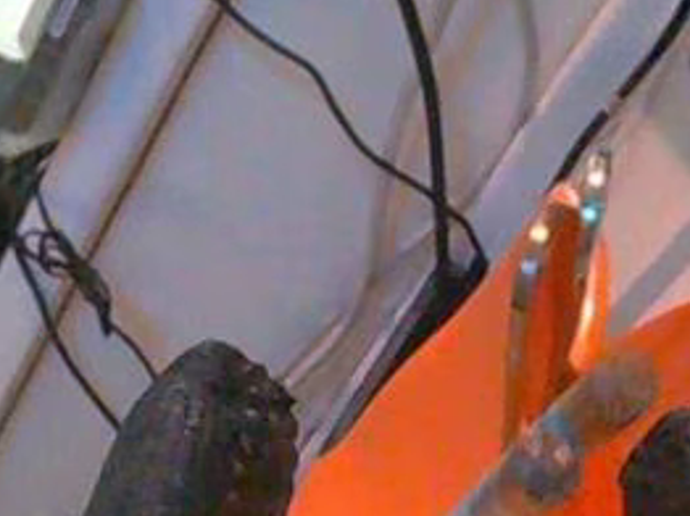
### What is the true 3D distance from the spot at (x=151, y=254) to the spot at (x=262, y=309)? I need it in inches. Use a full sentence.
The spot at (x=151, y=254) and the spot at (x=262, y=309) sit about 2.7 in from each other.

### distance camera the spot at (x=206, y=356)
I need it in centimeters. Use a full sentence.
The spot at (x=206, y=356) is at a depth of 9.9 cm.

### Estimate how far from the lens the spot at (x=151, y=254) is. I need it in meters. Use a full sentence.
The spot at (x=151, y=254) has a depth from the camera of 0.599 m.

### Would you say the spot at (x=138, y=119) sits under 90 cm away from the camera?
Yes.

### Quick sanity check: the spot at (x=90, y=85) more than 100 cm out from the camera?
No.

